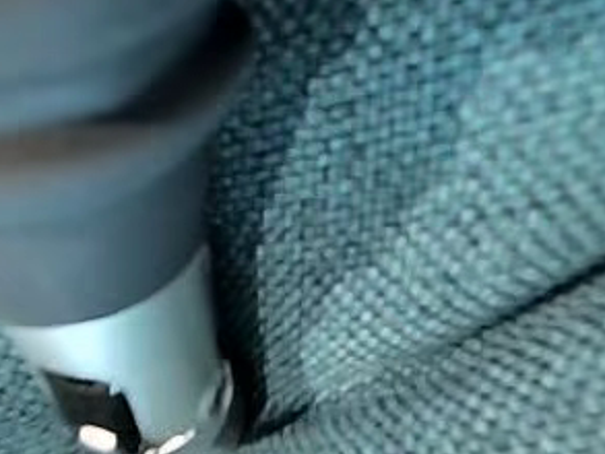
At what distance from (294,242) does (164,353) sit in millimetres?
19

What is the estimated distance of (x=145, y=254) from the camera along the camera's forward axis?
6.6cm

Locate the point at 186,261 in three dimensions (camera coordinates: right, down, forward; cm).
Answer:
(-1.2, 0.4, 6.9)

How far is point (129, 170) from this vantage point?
54 mm

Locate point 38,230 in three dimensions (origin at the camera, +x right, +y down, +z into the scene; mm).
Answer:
(-25, 0, 60)

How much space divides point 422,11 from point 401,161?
0.015 m

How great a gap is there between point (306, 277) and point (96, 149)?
0.098 feet

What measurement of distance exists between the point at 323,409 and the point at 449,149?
3.7 centimetres

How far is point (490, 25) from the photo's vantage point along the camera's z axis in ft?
0.210

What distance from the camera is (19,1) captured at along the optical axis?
0.040m

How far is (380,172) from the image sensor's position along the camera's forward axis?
2.66 inches

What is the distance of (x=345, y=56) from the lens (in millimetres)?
65

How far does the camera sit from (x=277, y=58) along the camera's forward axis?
66 mm

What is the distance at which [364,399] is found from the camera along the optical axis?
78mm

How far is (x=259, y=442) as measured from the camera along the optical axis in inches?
3.47

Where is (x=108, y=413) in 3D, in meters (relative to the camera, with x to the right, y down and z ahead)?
(-0.022, 0.021, 0.073)

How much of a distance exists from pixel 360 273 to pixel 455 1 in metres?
0.029
